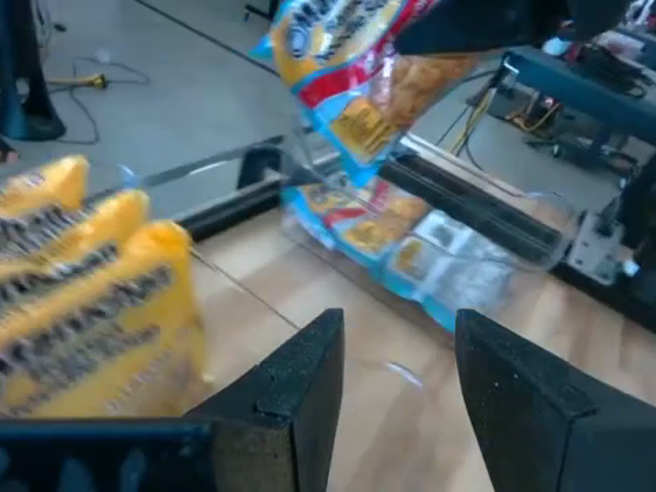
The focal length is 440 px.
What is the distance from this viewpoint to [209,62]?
3106 millimetres

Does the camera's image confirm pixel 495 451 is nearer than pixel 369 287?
Yes

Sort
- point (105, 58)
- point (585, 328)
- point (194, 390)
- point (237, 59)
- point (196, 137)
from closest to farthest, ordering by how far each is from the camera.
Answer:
point (194, 390)
point (585, 328)
point (196, 137)
point (105, 58)
point (237, 59)

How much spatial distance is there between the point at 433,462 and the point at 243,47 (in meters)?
3.738

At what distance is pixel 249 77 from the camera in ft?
10.034

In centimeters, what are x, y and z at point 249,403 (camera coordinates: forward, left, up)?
(6.3, 1.1, -2.2)

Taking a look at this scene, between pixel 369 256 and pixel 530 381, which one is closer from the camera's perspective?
pixel 530 381

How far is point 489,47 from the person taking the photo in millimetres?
242

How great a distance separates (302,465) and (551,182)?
319.9cm

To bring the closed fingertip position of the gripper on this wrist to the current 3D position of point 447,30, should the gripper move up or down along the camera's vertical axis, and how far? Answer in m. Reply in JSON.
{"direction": "up", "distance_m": 0.142}

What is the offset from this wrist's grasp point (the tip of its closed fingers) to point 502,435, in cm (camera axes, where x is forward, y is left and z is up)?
(-3.2, -1.3, -1.4)

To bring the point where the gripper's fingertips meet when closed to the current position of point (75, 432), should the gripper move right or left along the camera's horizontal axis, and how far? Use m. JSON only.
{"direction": "left", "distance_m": 0.039}

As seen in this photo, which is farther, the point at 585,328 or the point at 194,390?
the point at 585,328

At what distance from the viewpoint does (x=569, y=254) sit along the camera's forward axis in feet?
1.632

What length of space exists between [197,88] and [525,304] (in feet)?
8.734

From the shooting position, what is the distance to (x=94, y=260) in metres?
0.218

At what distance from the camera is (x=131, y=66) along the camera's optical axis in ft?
8.912

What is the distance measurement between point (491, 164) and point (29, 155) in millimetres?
2501

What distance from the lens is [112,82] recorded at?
249.3 centimetres

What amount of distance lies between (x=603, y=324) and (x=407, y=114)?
1.091 ft

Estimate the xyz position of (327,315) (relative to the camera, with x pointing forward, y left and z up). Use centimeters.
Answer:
(10.2, 0.0, -1.6)

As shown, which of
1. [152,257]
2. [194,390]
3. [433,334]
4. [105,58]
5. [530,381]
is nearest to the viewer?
[530,381]

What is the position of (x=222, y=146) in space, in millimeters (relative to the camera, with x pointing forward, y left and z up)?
(2226, 517, 487)

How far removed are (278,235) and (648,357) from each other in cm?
38.7

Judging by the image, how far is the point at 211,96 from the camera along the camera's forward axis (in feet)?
8.744

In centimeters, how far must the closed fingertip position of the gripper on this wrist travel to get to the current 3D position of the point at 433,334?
28.2

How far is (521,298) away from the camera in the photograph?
1.452 ft
